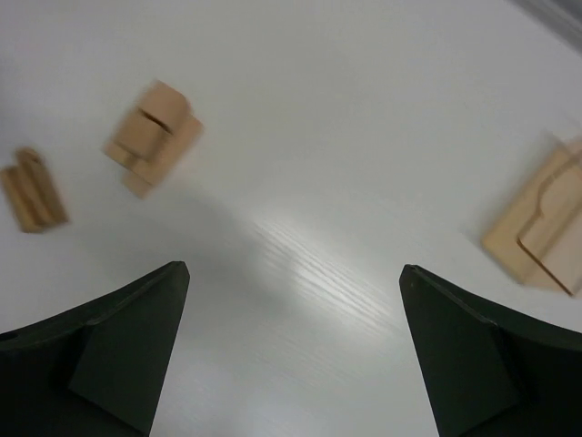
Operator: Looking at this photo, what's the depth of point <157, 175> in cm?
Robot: 33.9
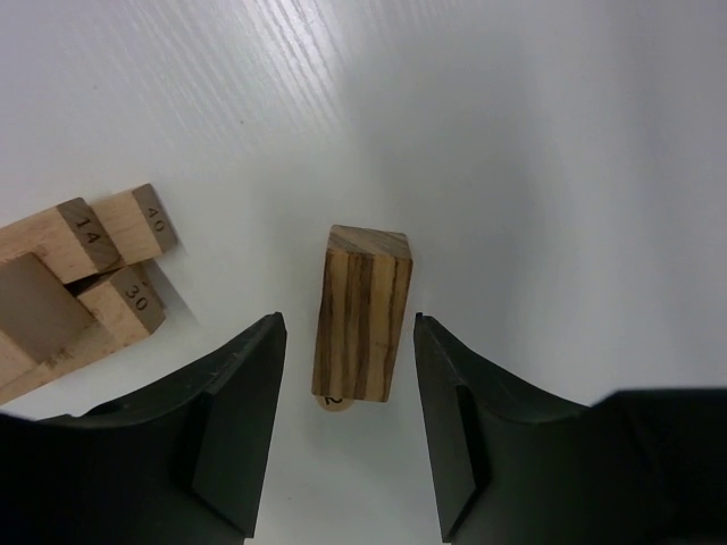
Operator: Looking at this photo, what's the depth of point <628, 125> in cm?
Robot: 15.7
